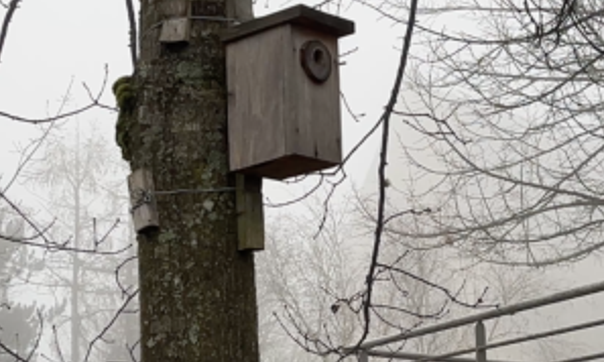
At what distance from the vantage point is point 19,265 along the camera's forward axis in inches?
1324

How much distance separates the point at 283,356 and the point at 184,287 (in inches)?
1478

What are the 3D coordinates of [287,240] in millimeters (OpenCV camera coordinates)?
(-350, 1471, 32608)

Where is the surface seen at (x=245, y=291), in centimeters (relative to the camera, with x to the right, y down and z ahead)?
(-15, 29, 349)

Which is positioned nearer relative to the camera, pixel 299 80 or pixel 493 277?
pixel 299 80

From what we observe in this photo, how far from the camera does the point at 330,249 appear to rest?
29.9m

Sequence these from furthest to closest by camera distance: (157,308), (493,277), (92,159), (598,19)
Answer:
1. (92,159)
2. (493,277)
3. (598,19)
4. (157,308)

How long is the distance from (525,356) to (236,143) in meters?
30.6

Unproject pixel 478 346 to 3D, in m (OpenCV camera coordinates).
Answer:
(1.24, 1.16, 9.33)

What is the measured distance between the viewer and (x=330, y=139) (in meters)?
3.93

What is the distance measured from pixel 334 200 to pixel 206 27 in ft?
99.0

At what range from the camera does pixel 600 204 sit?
1385cm

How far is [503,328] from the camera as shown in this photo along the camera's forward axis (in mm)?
29241

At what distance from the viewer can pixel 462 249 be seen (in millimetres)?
14956

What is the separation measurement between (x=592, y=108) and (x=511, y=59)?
96cm

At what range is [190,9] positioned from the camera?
367 centimetres

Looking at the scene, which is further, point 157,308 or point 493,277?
point 493,277

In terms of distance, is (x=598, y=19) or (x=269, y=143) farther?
(x=598, y=19)

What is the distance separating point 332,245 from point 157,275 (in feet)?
85.0

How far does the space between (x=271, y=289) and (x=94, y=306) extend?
11.8m

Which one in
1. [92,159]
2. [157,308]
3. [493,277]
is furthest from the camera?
[92,159]

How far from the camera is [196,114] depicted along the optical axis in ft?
11.8

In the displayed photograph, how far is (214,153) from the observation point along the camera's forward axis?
358cm
